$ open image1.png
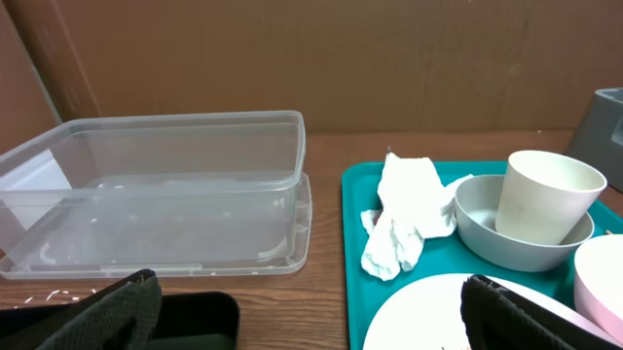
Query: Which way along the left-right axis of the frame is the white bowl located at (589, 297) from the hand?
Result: right
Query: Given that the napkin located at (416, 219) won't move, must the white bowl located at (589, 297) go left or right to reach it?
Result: left
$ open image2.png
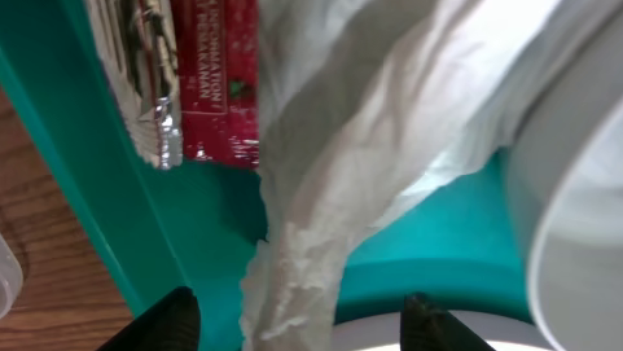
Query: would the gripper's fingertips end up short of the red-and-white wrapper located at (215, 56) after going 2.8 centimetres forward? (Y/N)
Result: N
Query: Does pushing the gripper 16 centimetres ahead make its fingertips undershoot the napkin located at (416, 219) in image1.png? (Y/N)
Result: Y
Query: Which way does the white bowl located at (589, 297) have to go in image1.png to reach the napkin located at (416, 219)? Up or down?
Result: up
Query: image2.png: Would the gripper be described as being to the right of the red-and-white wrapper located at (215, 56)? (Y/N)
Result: Y
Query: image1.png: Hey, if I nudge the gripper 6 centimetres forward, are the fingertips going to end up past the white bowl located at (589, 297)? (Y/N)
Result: N
